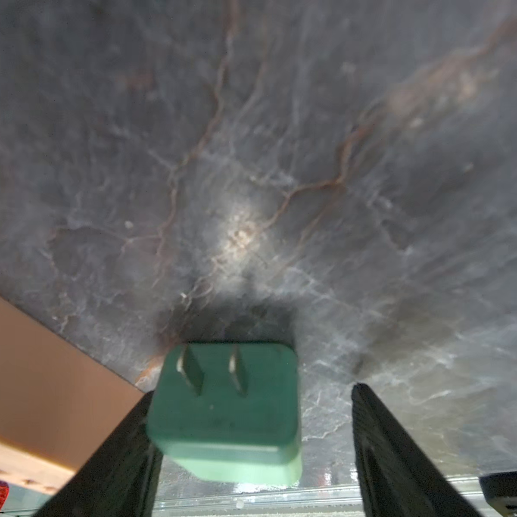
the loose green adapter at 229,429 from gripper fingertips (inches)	1
